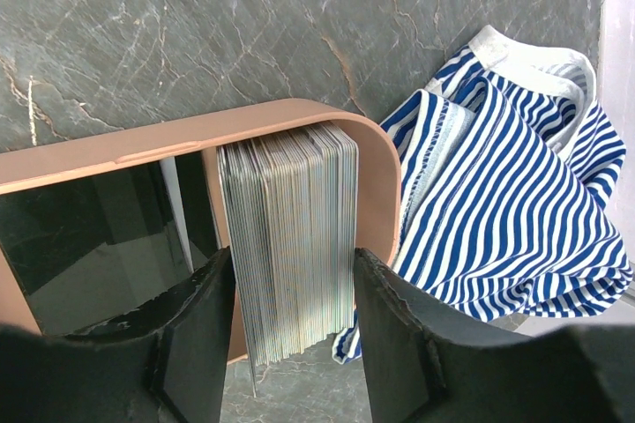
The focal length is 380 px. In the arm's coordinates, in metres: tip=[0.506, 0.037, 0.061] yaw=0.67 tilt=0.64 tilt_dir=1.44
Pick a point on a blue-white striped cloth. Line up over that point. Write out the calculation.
Blue-white striped cloth: pixel (507, 140)
Spot straight below the gripper: (294, 255)
Offset right in the image ~ 0.133 m
Offset up in the image ~ 0.026 m
Image right, in the arm's axes = (cos(yaw), sin(yaw)) = (cos(0.67), sin(0.67)) = (0.784, 0.621)
Image up, in the arm's axes = (-sin(yaw), cos(yaw)) = (-0.621, 0.784)
Move = offset right * image right + offset up * image up = 0.133 * (0.784, 0.621) + 0.026 * (-0.621, 0.784) = (0.088, 0.103) m
Target = tip + move = (0.506, 0.037) + (0.088, 0.103) = (0.594, 0.140) m
Length of the move = sqrt(0.088**2 + 0.103**2) = 0.135 m
Lined up before the move (within 0.02 m)? 0.135 >= 0.02, so no
